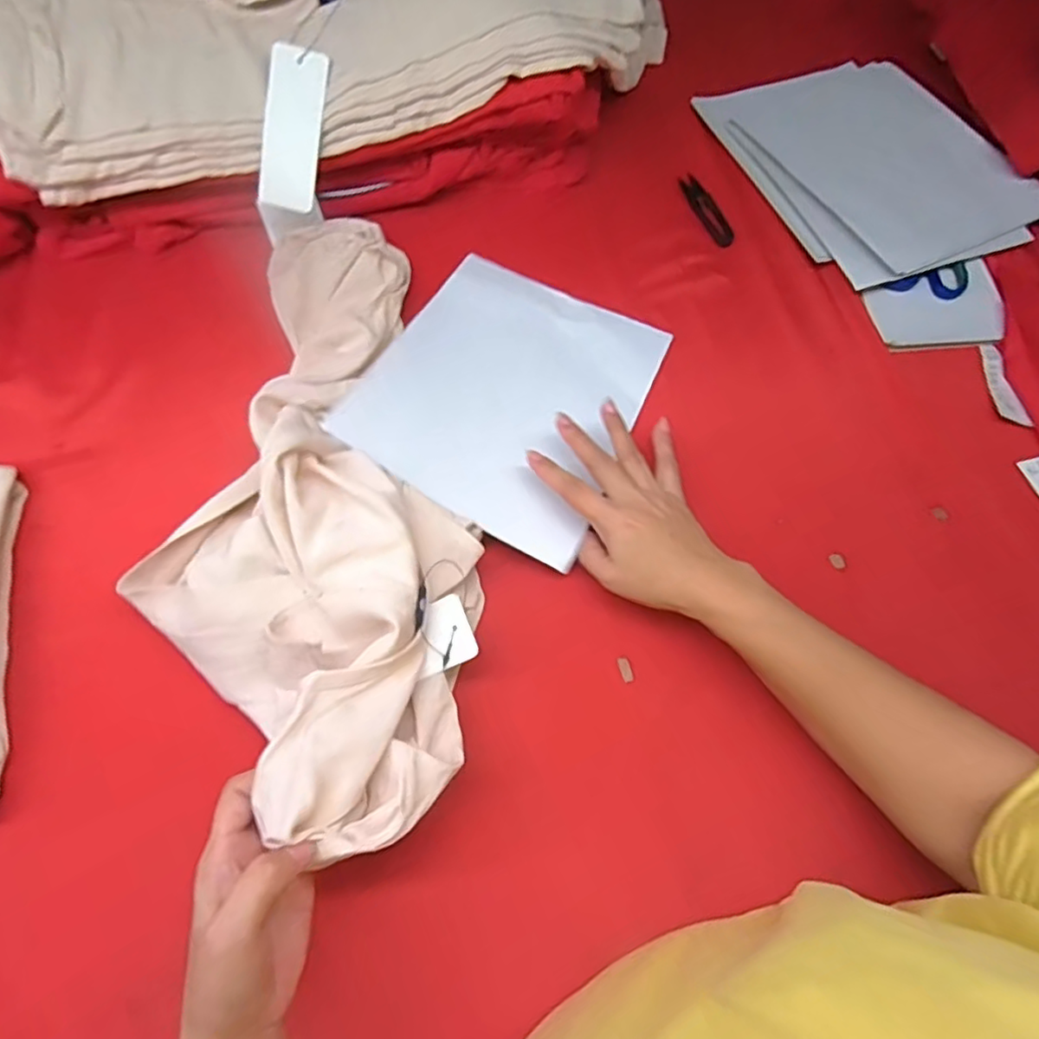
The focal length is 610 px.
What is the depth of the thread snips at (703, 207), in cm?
60.6
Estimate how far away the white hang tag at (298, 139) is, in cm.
52.1
